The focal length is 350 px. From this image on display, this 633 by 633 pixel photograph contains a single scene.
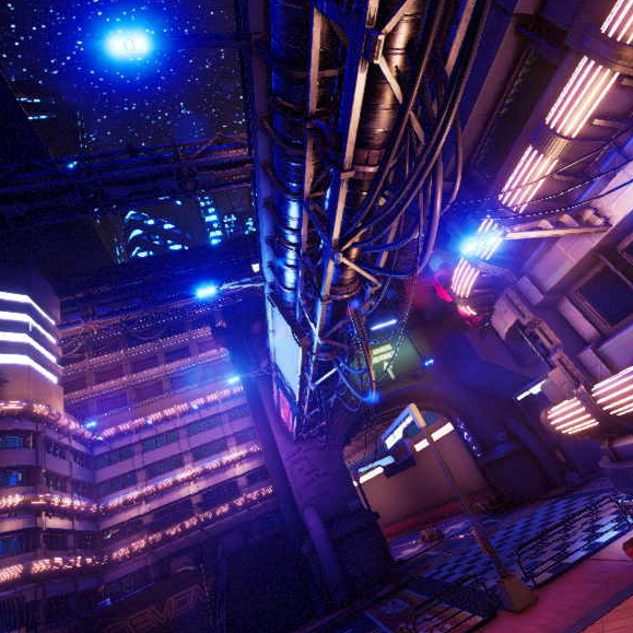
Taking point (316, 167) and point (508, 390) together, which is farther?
point (508, 390)

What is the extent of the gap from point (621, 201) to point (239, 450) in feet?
132

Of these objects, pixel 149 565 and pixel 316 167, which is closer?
pixel 316 167

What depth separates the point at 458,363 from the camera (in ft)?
104

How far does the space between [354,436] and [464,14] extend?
34957mm

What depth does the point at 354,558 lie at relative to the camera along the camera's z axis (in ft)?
79.9

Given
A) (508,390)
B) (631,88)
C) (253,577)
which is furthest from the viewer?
(508,390)

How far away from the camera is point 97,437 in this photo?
37067mm

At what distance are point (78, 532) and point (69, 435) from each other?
9066mm

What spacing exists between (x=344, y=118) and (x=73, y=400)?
56.4 m

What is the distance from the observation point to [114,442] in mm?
40206

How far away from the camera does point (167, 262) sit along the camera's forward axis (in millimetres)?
54181

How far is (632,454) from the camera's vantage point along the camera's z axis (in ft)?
26.6

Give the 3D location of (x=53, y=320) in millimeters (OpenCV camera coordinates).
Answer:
(-31548, 546, 42307)

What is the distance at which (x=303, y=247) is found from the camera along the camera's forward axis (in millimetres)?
12841

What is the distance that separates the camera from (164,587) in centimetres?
2974

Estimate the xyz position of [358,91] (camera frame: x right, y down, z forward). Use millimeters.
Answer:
(783, -4211, 6587)

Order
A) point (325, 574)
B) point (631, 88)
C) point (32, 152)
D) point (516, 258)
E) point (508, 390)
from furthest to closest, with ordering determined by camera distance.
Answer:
point (32, 152), point (508, 390), point (325, 574), point (516, 258), point (631, 88)

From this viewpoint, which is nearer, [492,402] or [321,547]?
[321,547]

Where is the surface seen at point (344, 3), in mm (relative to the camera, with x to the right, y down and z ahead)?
(645, -7017, 7929)

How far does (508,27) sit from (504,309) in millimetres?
6556

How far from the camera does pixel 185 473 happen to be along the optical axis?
38.2 metres

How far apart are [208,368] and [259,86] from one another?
161 feet
